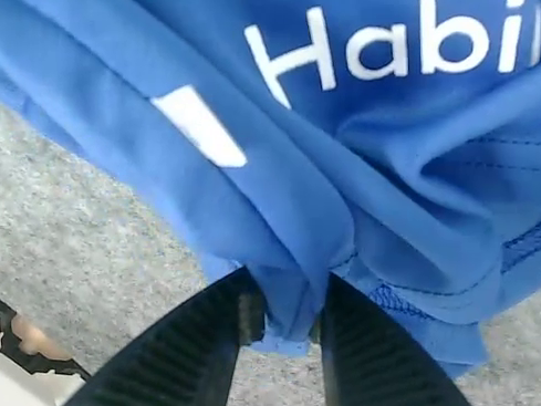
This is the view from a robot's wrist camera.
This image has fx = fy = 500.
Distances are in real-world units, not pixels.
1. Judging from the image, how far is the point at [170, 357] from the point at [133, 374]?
Around 8 millimeters
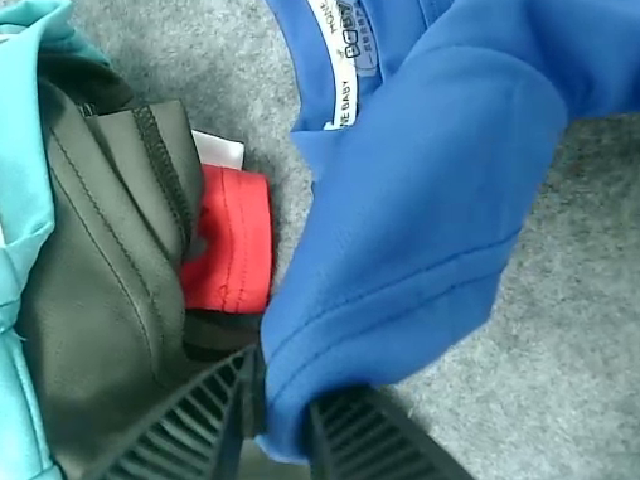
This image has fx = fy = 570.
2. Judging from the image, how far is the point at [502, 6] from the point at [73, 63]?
Around 165 millimeters
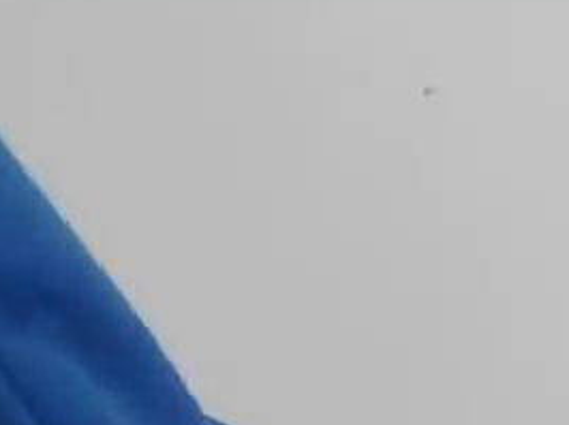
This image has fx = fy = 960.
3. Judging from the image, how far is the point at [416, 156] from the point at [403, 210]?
Around 18 millimeters
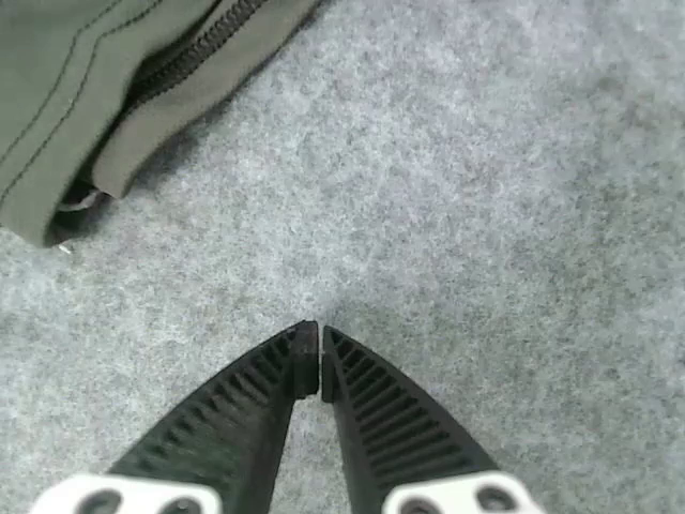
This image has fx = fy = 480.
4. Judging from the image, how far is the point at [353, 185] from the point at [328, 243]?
Around 18 millimeters
